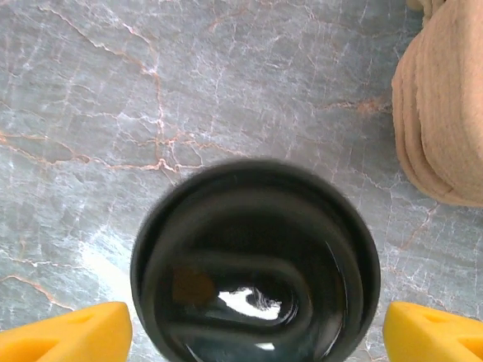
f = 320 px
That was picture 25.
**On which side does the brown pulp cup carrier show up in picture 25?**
right

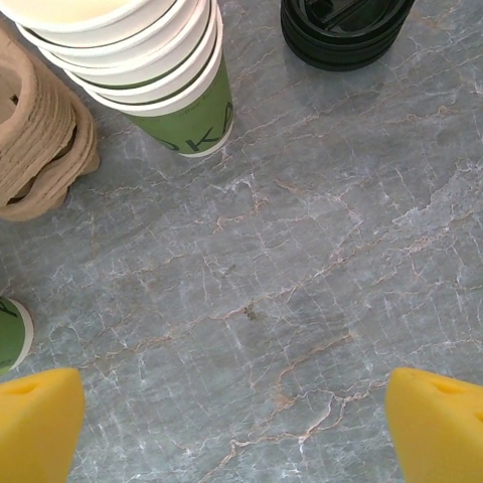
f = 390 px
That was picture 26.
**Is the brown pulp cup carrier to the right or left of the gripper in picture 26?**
left

